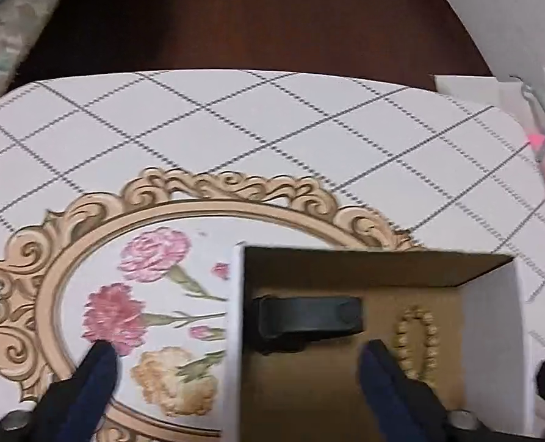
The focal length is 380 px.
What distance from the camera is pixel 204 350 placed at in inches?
8.87

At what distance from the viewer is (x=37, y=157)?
0.856 feet

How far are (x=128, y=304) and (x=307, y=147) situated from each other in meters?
0.180

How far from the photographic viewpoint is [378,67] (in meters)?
1.011

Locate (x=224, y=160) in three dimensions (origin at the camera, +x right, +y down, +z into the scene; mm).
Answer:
(-36, -47, 281)

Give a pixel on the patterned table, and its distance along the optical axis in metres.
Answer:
[232, 132], 0.291 metres

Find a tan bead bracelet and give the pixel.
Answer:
[415, 340]

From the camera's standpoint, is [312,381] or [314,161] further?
[314,161]

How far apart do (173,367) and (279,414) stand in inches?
2.93

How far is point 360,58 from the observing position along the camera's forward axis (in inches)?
40.01

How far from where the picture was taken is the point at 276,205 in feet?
0.892

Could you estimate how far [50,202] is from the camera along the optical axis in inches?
9.76

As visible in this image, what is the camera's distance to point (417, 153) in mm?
311

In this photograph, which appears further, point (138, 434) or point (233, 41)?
point (233, 41)

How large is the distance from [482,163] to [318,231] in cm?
19.2

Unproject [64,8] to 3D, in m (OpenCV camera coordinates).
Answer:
(-0.670, -0.731, 0.966)

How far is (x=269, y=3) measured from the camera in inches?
41.81

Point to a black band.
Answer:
[308, 316]

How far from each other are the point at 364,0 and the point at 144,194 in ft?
4.124

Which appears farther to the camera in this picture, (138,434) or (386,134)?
(386,134)

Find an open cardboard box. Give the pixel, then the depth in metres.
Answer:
[498, 347], 0.206 metres
